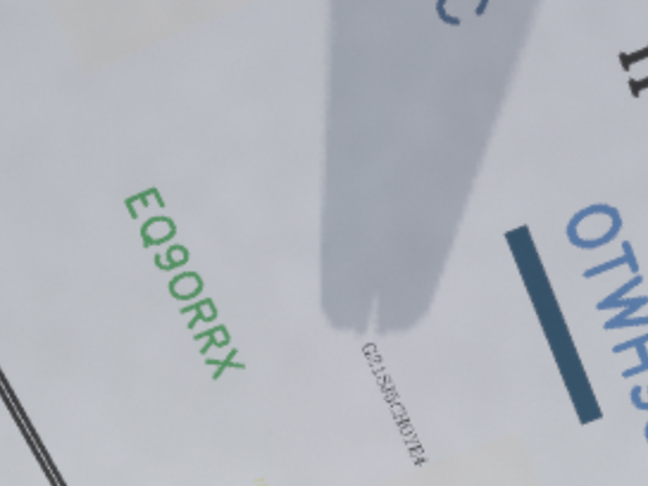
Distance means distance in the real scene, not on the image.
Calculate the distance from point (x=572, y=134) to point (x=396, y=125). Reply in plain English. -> Measured point to point, point (x=572, y=134) and point (x=396, y=125) are 24 mm apart.
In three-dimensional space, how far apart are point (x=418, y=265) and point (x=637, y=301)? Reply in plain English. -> The vector from point (x=418, y=265) to point (x=637, y=301) has a length of 31 mm.
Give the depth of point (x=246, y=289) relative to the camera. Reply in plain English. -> Point (x=246, y=289) is at a depth of 138 mm.
